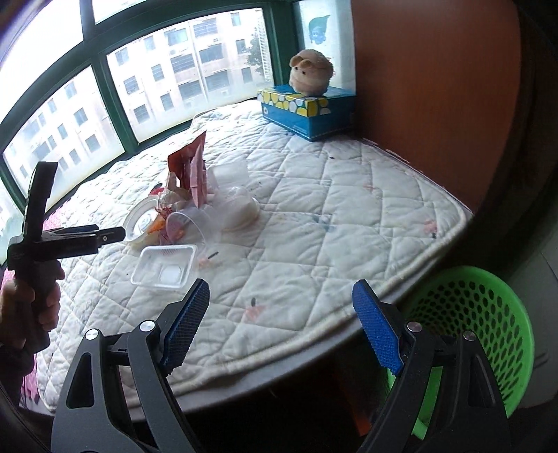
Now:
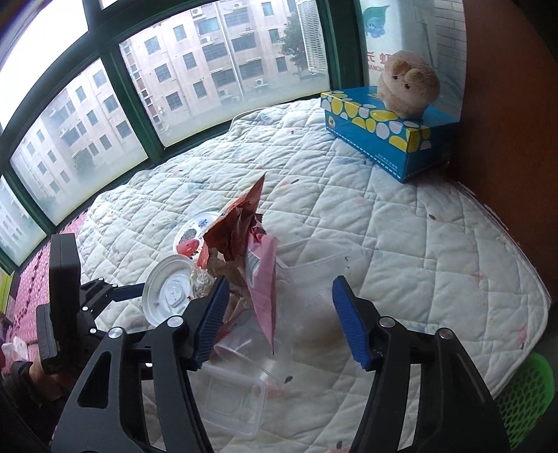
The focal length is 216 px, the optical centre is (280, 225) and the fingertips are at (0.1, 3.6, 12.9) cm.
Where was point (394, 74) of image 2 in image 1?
[294, 65]
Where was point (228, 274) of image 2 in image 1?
[181, 191]
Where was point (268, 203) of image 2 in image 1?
[214, 164]
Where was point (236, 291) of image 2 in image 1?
[185, 200]
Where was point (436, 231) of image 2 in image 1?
[332, 164]
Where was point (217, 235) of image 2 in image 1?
[175, 163]
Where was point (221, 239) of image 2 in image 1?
[178, 167]
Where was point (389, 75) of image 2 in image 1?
[293, 67]
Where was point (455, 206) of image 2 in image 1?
[354, 151]
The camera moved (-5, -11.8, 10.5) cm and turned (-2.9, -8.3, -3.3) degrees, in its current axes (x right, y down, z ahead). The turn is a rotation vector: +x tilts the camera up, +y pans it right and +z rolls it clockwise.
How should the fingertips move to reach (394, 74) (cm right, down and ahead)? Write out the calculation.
Match in image 1: (294, 65)
Lens distortion: too large to triangulate
Depth ≈ 18.2 cm
Right of the camera ≈ 13.5 cm
Down from the camera ≈ -18.0 cm
From the fingertips = (right, down, depth) - fingertips = (13.5, -18.0, 18.2) - (0.1, 3.6, 12.9) = (13.4, -21.6, 5.3) cm
Between the fingers? no
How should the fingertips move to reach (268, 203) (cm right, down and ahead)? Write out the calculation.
Match in image 1: (214, 164)
Lens distortion: too large to triangulate
Depth ≈ 30.9 cm
Right of the camera = (x - centre x) · depth / focal length = (268 - 280) · 30.9 / 216 = -1.7 cm
Down from the camera = (y - centre y) · depth / focal length = (203 - 225) · 30.9 / 216 = -3.1 cm
From the fingertips = (right, down, depth) - fingertips = (-1.7, -3.1, 30.9) - (0.1, 3.6, 12.9) = (-1.8, -6.7, 18.0) cm
Between the fingers? no
